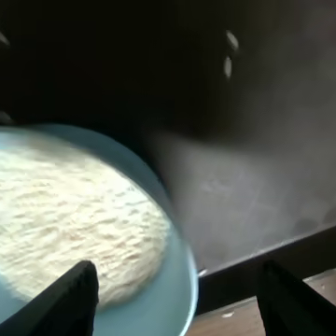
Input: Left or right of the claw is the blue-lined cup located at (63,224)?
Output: left
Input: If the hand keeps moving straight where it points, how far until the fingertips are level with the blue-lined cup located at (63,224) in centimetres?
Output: 4.5
